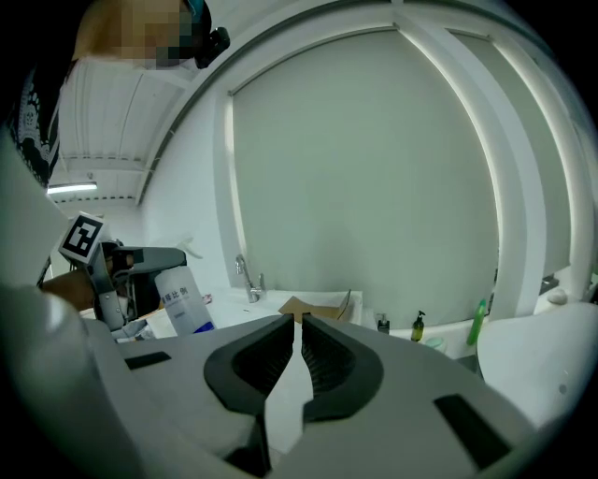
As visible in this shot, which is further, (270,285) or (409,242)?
(270,285)

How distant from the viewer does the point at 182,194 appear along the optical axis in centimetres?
103.9

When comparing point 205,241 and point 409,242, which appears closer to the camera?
point 409,242

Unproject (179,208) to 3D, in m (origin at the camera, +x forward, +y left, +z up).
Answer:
(1.084, 1.132, 0.310)

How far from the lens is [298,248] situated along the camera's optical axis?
32.36 inches

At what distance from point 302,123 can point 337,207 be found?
0.562 meters

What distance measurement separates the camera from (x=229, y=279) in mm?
852

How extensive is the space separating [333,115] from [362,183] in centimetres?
43.6

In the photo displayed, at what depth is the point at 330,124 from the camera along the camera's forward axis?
641 millimetres

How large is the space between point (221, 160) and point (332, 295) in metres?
1.123

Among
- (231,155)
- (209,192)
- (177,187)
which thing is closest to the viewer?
(209,192)

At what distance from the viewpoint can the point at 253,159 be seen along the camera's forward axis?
34.37 inches

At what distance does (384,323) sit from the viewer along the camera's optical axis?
2.117 ft

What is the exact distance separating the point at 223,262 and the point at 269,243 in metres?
0.325

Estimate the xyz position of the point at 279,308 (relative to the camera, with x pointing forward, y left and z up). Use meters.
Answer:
(0.592, 0.088, -0.301)

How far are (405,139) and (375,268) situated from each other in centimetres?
66.5

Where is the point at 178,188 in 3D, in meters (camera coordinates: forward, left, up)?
(1.073, 1.165, 0.506)

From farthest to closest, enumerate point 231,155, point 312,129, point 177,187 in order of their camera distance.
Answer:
point 177,187 > point 231,155 > point 312,129

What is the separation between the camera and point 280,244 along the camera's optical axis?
34.20 inches

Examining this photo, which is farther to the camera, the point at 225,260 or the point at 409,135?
the point at 225,260

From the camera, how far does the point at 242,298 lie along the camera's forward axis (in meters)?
0.721

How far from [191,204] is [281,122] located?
928 millimetres

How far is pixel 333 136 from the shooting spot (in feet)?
2.124
